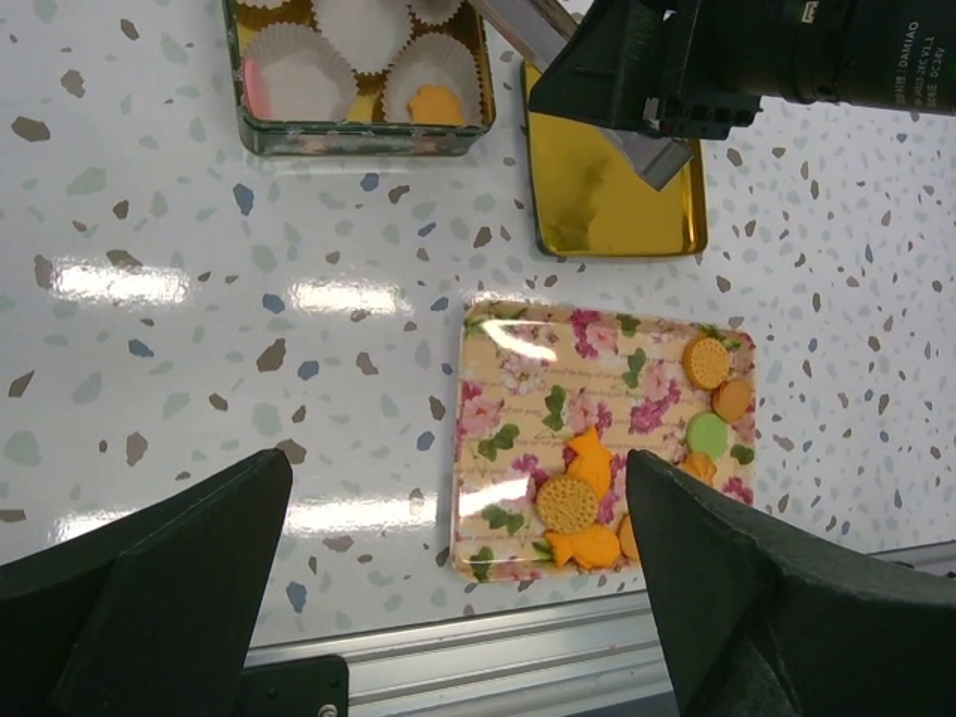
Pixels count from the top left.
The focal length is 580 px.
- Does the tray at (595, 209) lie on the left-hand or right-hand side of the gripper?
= right
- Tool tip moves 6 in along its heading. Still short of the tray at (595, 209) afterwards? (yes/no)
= Yes.
